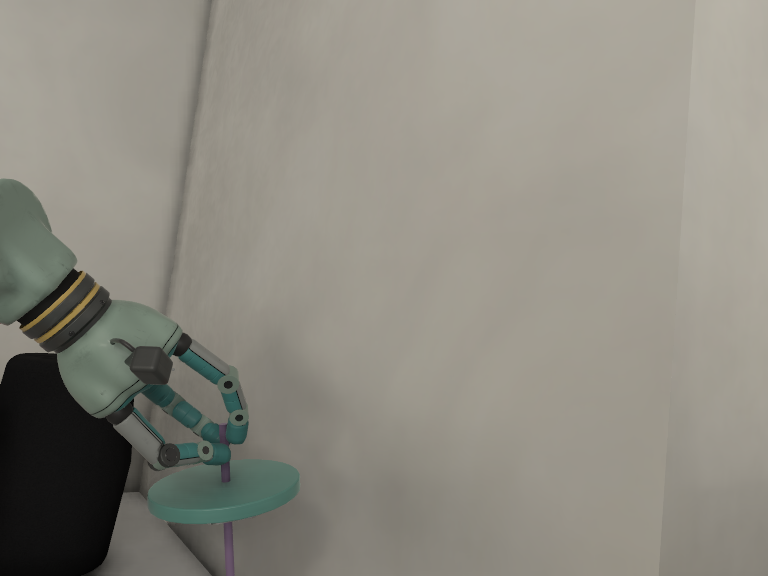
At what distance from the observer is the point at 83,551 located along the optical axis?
2.676 ft

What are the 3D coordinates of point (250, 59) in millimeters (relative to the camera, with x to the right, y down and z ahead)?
(-251, -429, 1095)

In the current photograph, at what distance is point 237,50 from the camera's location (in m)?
1.167

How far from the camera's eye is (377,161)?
0.679 meters

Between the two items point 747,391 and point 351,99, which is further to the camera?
point 351,99

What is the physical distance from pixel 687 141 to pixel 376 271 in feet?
1.138

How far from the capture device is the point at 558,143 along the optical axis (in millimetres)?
463

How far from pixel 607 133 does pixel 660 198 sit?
0.071m

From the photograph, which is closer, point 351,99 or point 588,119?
point 588,119

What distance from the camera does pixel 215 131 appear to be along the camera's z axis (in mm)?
1207

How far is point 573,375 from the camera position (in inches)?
16.56

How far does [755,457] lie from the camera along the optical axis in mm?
429

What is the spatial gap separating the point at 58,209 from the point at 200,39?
51.3 cm

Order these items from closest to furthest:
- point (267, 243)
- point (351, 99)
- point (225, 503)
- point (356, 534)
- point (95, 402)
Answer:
point (95, 402), point (225, 503), point (356, 534), point (351, 99), point (267, 243)

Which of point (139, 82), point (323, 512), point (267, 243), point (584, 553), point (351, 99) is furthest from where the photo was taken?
point (139, 82)

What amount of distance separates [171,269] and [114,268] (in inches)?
4.69

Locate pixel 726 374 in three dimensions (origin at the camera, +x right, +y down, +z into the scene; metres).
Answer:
(0.238, 0.060, 0.405)

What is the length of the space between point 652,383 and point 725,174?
0.524 ft

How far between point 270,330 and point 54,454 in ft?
1.076

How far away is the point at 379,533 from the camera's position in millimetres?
575

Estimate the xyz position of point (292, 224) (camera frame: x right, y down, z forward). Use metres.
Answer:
(-0.132, -0.092, 0.840)

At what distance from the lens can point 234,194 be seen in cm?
105.8

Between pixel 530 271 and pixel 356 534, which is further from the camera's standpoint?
pixel 356 534
